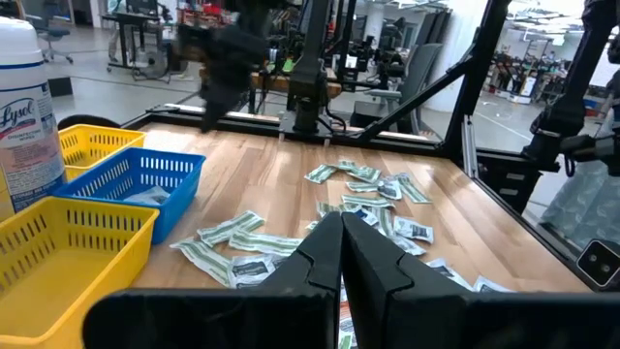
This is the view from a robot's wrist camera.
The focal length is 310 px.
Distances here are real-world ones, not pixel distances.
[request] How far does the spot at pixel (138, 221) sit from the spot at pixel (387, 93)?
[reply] Around 182cm
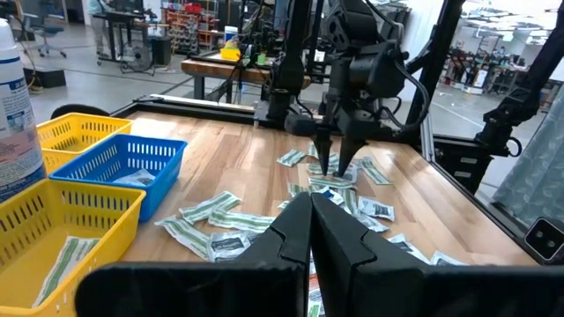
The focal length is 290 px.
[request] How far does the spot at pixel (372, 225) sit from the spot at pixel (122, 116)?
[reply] Around 60cm
